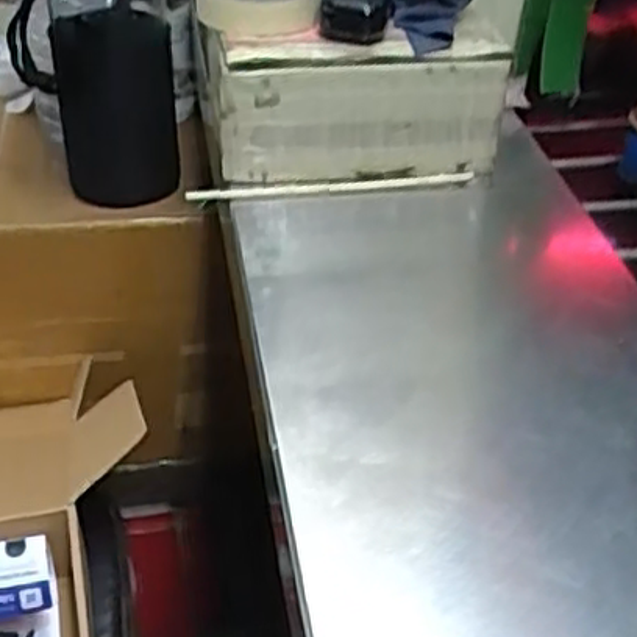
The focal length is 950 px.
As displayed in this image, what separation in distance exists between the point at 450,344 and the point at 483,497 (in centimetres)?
10.9

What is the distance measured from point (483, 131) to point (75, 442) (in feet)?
1.377

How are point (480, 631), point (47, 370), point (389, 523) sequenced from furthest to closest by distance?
point (47, 370) → point (389, 523) → point (480, 631)

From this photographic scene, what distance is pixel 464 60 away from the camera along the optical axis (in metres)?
0.634

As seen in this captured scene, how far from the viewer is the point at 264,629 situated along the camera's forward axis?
119.3 cm

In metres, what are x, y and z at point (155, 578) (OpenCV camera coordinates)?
(-0.192, 0.306, 1.112)

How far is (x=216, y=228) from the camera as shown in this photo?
0.793 meters

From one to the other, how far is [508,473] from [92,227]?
0.451m

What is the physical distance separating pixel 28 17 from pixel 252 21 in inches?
9.82

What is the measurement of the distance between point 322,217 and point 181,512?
1.698 feet

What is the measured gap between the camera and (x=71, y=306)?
2.677 ft

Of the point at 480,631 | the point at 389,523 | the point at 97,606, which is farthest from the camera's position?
the point at 97,606

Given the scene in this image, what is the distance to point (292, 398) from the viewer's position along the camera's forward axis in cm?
48.6

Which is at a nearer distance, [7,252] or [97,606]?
[97,606]

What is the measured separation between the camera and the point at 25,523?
0.606 meters

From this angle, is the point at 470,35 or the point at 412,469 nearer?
the point at 412,469

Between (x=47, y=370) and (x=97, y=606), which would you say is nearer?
(x=97, y=606)

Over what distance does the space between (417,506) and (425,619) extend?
0.197ft

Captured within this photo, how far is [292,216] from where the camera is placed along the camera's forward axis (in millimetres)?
656

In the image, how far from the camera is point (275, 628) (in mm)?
1195

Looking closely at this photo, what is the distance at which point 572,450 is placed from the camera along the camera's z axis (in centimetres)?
46.1

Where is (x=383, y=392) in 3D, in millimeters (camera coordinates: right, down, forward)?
(33, 38, 487)

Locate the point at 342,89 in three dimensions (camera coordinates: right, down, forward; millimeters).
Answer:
(16, -148, 621)
